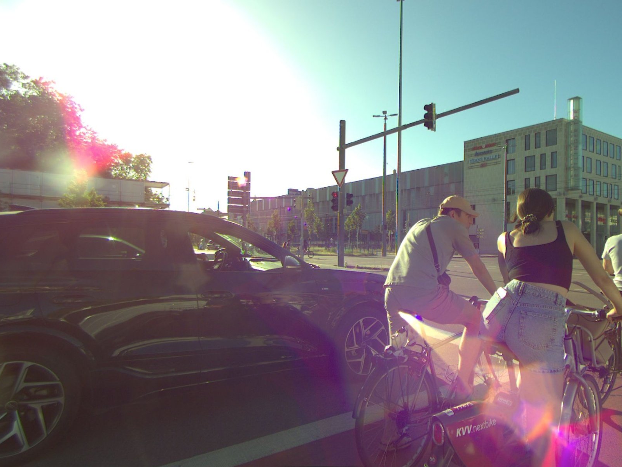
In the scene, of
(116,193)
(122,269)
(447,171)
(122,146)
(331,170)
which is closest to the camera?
(122,269)

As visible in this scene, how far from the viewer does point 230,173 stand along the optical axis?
32997mm

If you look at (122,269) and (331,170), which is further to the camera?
(331,170)

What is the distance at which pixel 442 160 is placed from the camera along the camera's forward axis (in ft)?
253

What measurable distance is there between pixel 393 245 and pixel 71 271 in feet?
7.39

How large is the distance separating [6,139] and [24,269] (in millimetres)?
55048

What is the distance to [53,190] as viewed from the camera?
138 ft

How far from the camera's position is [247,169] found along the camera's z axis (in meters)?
33.6

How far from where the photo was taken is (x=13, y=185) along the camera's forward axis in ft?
132

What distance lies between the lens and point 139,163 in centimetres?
6458

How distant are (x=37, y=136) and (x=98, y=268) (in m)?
58.5

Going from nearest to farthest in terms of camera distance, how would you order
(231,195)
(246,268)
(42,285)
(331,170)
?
(42,285), (246,268), (331,170), (231,195)

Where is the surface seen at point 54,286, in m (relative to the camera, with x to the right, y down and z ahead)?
(-1.72, 0.34, 2.61)

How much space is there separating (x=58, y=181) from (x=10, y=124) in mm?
11302

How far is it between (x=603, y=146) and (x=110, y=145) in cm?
8615

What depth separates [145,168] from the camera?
67.4 meters

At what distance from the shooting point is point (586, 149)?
6346 cm

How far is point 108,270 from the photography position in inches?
112

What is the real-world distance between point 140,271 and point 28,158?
2191 inches

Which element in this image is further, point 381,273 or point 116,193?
point 116,193

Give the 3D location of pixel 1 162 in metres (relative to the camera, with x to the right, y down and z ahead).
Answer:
(-38.23, -8.39, 48.64)

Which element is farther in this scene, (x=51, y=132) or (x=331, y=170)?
(x=51, y=132)

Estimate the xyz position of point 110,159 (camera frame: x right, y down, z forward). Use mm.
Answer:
(-32506, -11573, 63328)
